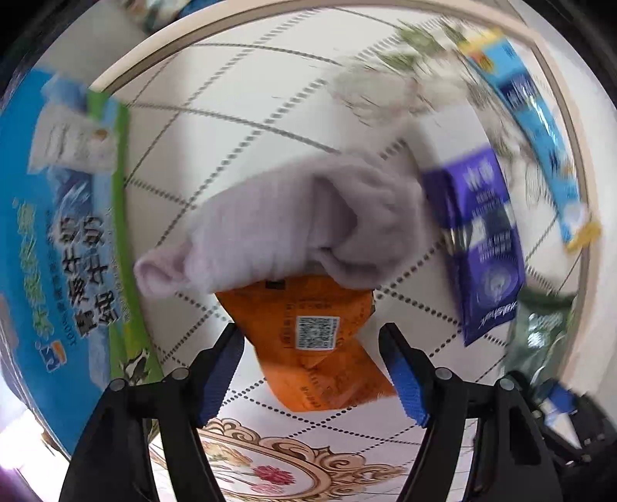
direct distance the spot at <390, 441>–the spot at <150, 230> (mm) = 228
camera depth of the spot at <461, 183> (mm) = 95
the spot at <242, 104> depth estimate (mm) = 104
